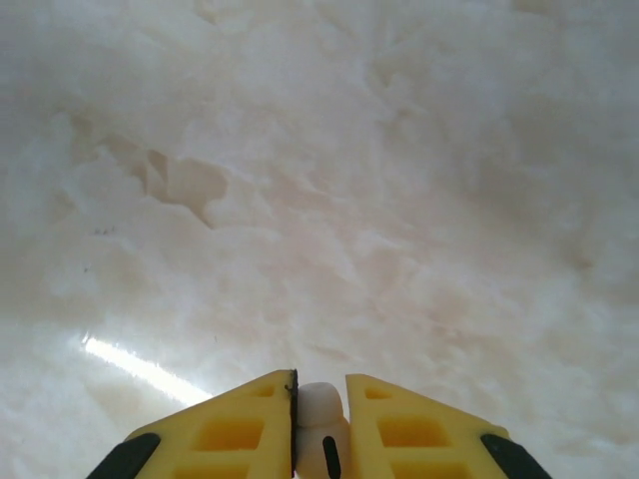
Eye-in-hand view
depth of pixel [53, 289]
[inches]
7.4in

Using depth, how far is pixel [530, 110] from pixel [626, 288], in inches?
4.7in

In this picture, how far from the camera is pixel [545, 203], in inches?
8.3in

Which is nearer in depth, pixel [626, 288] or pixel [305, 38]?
Pixel [305, 38]

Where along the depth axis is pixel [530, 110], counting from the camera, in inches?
8.0in

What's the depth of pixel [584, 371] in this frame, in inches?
9.1in

